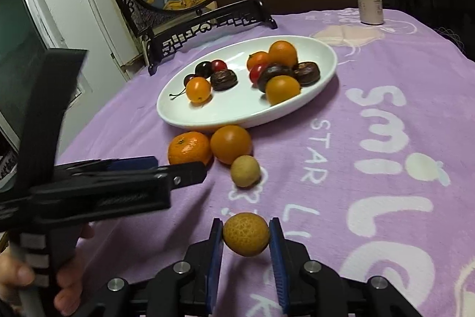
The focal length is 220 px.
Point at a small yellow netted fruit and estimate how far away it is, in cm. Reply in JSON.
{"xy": [245, 232], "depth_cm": 10.8}
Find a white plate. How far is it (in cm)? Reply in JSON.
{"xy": [243, 106], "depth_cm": 26.3}
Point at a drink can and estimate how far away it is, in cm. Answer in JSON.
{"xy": [370, 1], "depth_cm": 35.5}
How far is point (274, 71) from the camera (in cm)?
23.0
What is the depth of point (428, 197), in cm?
12.4
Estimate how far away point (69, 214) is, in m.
0.08
